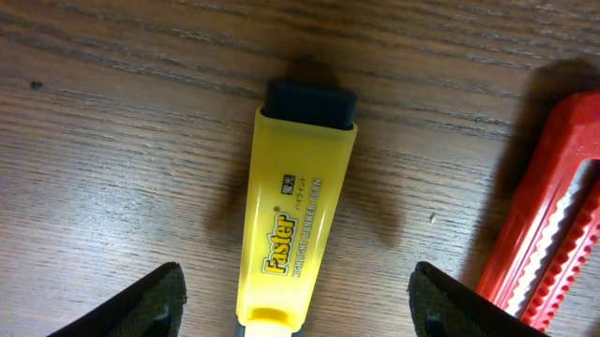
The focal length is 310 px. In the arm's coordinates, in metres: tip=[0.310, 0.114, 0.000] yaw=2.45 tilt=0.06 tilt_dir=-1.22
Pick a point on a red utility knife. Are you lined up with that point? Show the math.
Red utility knife: at (550, 229)
Going straight down, the gripper lands at: (297, 277)
Gap right in the picture ≈ 0.074 m
Gap up in the picture ≈ 0.019 m
Picture right, in the arm's axes = (cos(yaw), sin(yaw)) = (cos(2.45), sin(2.45)) = (-0.770, 0.638)
Picture up, in the arm's axes = (-sin(yaw), cos(yaw)) = (-0.638, -0.770)
Move = gap right × picture right + gap up × picture up = 0.074 × (-0.770, 0.638) + 0.019 × (-0.638, -0.770) = (-0.069, 0.033) m
Target = tip + move = (0.310, 0.114) + (-0.069, 0.033) = (0.241, 0.147) m
Distance to move = √((-0.069)² + 0.033²) = 0.076 m
Lined up (within 0.02 m)? 0.076 ≥ 0.02, so no
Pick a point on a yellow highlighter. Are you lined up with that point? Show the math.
Yellow highlighter: at (305, 127)
Going straight down, the gripper lands at: (297, 277)
Gap right in the picture ≈ 0.002 m
Gap up in the picture ≈ 0.050 m
Picture right, in the arm's axes = (cos(yaw), sin(yaw)) = (cos(2.45), sin(2.45)) = (-0.770, 0.638)
Picture up, in the arm's axes = (-sin(yaw), cos(yaw)) = (-0.638, -0.770)
Move = gap right × picture right + gap up × picture up = 0.002 × (-0.770, 0.638) + 0.050 × (-0.638, -0.770) = (-0.033, -0.037) m
Target = tip + move = (0.310, 0.114) + (-0.033, -0.037) = (0.277, 0.077) m
Distance to move = √((-0.033)² + (-0.037)²) = 0.050 m
Lined up (within 0.02 m)? 0.050 ≥ 0.02, so no
